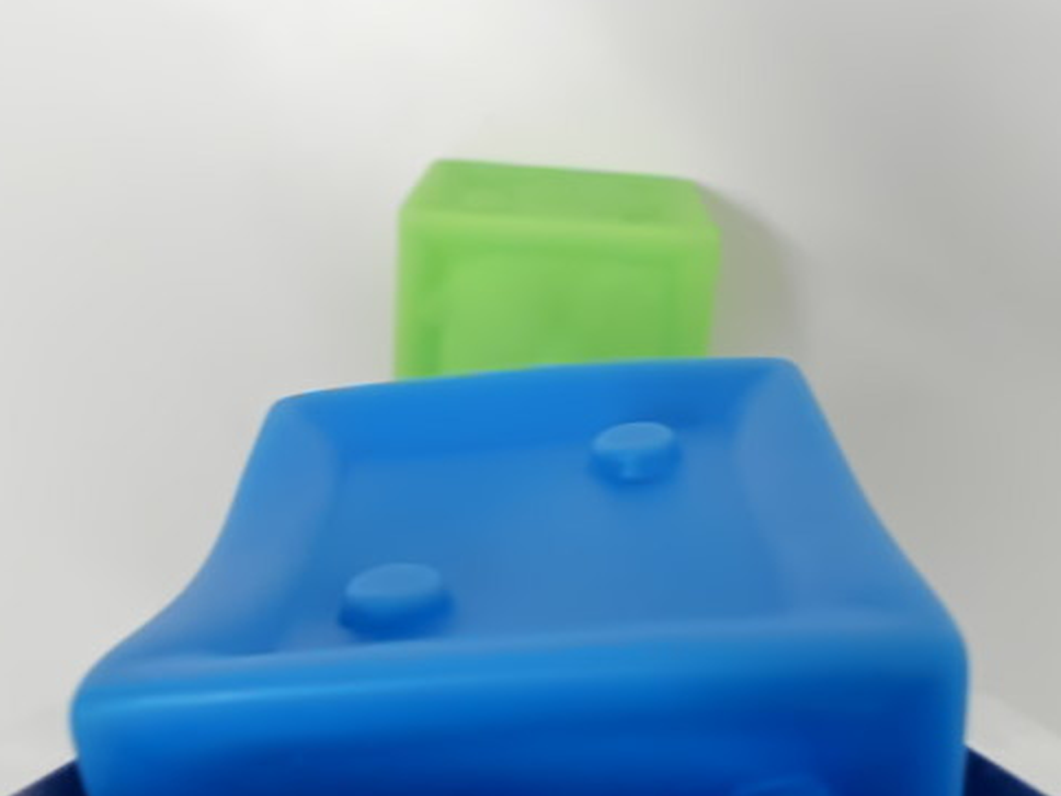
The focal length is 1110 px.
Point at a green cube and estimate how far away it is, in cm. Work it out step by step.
Position in the image: (531, 262)
Opposite edges: (400, 268), (715, 268)
Apparent size = 715 - 400 = 315 px
Physical size ≈ 5.3 cm
Distance = focal length × physical size / apparent size = 1110 × 5.3 / 315 = 18.7 cm
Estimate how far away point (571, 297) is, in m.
0.189
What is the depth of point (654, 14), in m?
0.221
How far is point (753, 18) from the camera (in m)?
0.221
